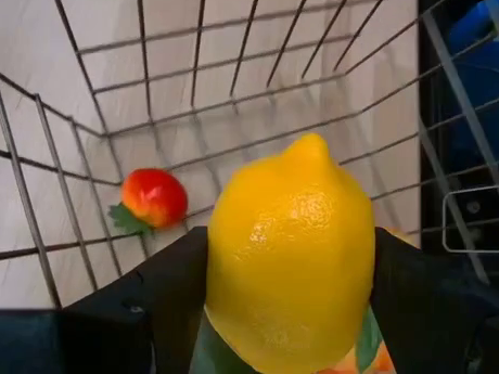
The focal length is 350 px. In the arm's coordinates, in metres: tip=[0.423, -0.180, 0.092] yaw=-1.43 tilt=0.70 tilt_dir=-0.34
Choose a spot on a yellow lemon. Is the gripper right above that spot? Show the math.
Yellow lemon: at (289, 265)
Spot straight below the gripper: (276, 243)
Error right in the image ~ -0.009 m (measured parallel to the ground, though from here the point appears right of the landing spot)
Error up in the image ~ -0.008 m
Image right, in the arm's axes = (cos(yaw), sin(yaw)) = (cos(-1.43), sin(-1.43)) = (0.140, -0.990)
Image up, in the arm's axes = (-sin(yaw), cos(yaw)) = (0.990, 0.140)
Move = error right * image right + error up * image up = -0.009 * (0.140, -0.990) + (-0.008) * (0.990, 0.140) = (-0.009, 0.008) m
Target = tip + move = (0.423, -0.180) + (-0.009, 0.008) = (0.414, -0.172) m
Length of the move = sqrt((-0.009)**2 + 0.008**2) = 0.012 m
Lined up (within 0.02 m)? 0.012 < 0.02, so yes
